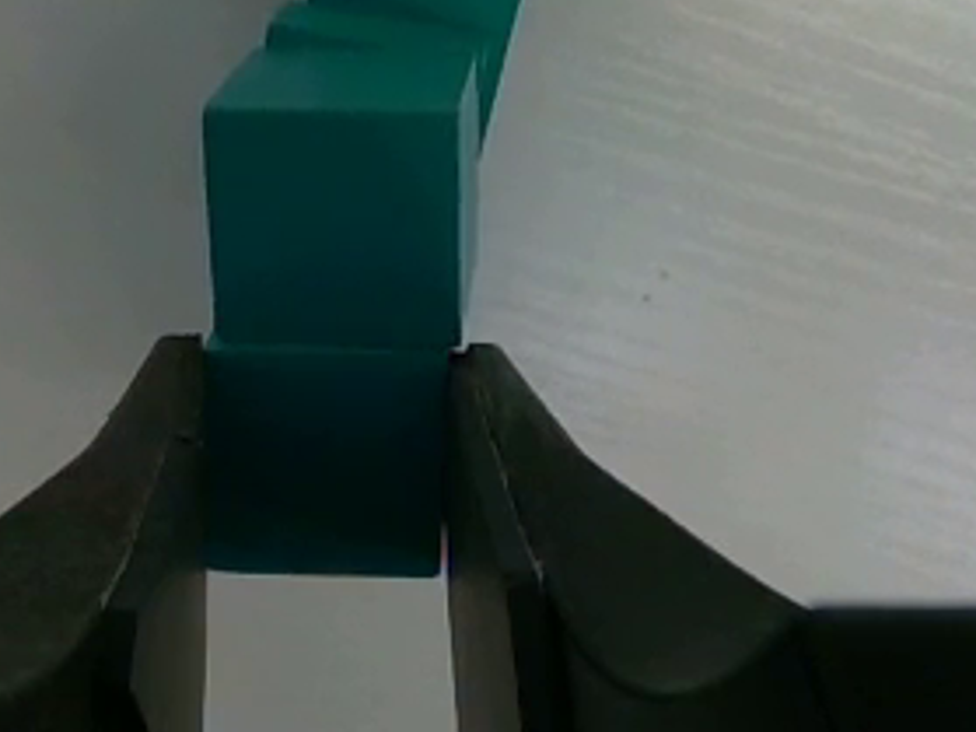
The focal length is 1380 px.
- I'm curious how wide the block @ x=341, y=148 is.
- 1.0 in
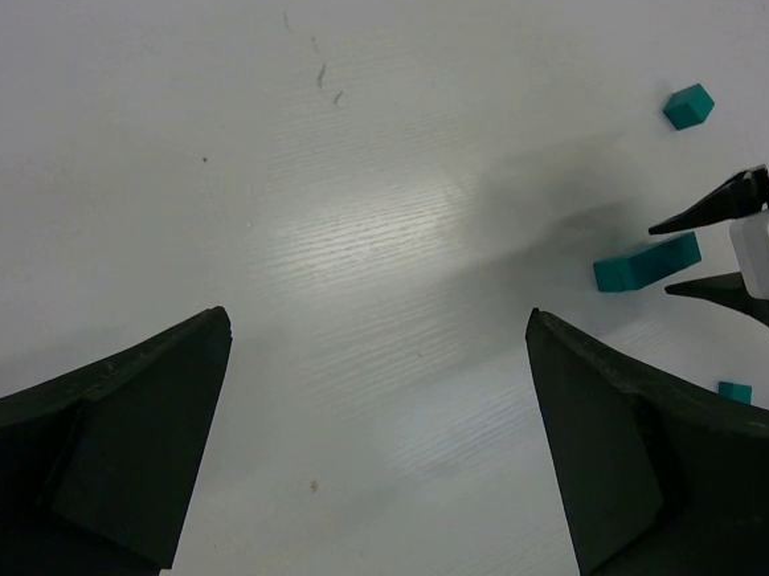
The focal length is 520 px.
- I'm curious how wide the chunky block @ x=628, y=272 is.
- 1.1 in
